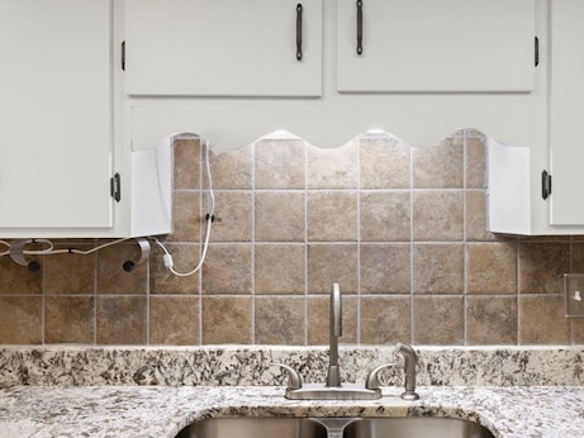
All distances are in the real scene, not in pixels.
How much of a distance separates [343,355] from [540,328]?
591 mm

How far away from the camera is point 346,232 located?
1770 millimetres

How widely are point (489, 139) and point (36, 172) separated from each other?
3.99 feet

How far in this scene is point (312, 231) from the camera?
1.78 metres

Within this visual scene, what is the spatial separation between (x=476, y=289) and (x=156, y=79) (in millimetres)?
1072

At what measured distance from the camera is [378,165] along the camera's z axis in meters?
1.77

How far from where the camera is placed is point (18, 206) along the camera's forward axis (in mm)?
1502

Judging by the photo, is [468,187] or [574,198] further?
[468,187]

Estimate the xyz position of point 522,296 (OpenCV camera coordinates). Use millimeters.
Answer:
(687, 232, 1732)

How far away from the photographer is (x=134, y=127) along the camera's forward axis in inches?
58.8

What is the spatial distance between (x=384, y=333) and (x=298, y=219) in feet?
1.40

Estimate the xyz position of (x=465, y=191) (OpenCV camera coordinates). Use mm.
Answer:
(518, -81, 1750)

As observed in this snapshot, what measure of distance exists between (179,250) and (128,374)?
0.39 meters

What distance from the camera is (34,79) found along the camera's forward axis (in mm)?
1502

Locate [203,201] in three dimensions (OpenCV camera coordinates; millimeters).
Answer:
(-264, -51, 1794)

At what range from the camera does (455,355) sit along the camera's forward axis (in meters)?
1.71

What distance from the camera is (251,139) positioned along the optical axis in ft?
4.87

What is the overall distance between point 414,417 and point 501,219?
60 centimetres

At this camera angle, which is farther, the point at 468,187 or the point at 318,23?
the point at 468,187

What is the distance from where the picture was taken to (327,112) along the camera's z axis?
1.47 m

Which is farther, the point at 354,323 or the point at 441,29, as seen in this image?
the point at 354,323
